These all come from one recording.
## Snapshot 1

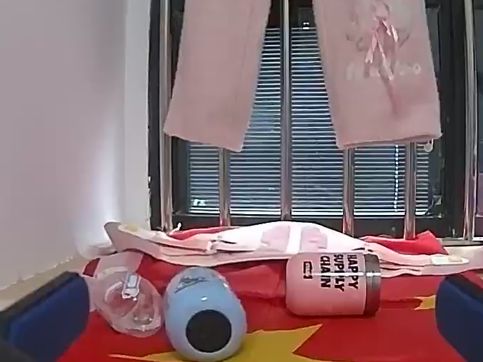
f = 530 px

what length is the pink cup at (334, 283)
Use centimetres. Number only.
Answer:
11.7
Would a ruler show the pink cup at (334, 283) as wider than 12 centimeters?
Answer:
No.
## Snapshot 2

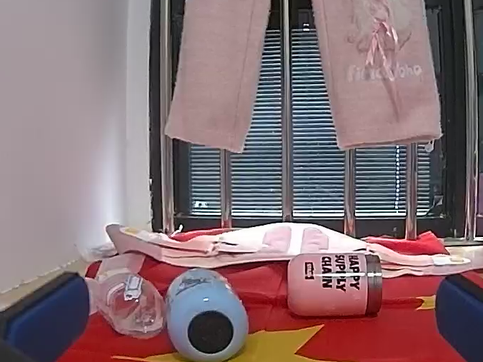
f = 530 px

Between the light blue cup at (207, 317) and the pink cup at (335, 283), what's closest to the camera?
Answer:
light blue cup
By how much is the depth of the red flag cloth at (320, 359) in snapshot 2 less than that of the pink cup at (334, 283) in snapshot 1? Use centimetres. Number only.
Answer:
11.0
